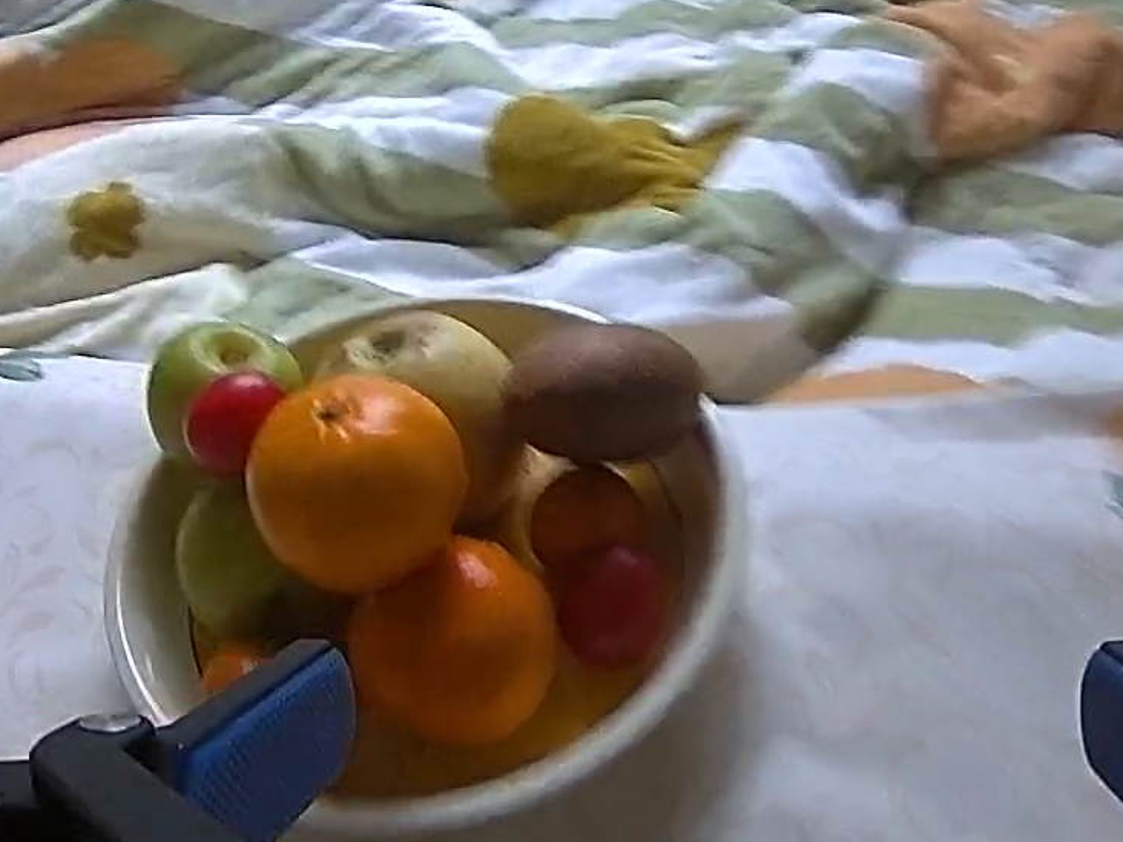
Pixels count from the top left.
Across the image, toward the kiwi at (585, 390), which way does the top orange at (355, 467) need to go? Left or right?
right
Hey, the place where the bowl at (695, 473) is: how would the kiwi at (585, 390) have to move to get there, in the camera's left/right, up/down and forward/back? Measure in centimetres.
3.0 centimeters to the right, 2.4 centimeters down, 2.4 centimeters forward
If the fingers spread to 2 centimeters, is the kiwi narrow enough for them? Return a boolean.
false
